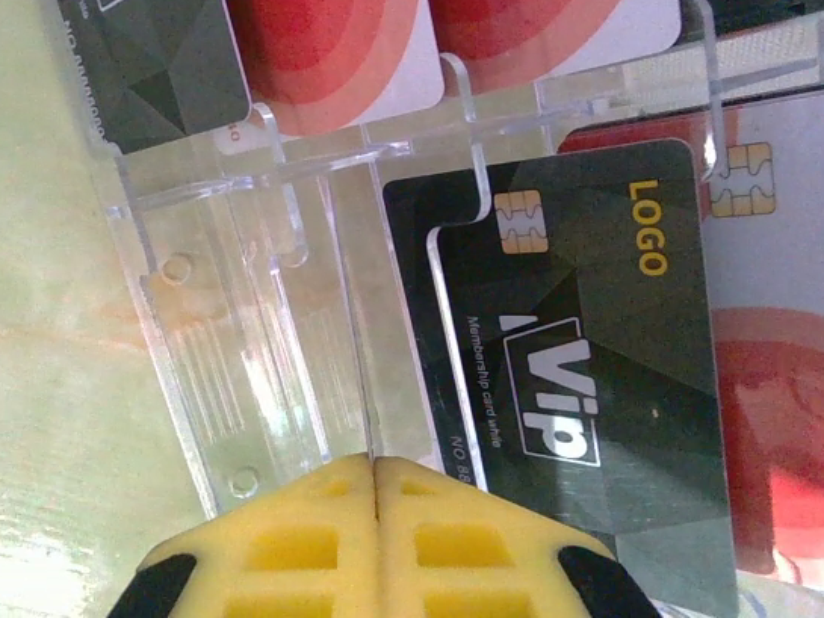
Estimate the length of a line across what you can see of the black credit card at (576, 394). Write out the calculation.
Actual size ≈ 5.3 cm
Edge pixels: (431, 416), (714, 375)
Size in pixels = √((714 − 431)² + (416 − 375)²) = 286 px
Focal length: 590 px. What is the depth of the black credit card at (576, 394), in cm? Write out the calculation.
Depth = focal length × actual size / size in pixels = 590 × 5.3 / 286 = 10.9 cm
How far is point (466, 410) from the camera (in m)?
0.12
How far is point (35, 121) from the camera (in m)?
0.13
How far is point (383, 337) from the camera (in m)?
0.15
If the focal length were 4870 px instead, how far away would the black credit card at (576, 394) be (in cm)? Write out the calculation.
Depth = focal length × actual size / size in pixels = 4870 × 5.3 / 286 = 90.2 cm
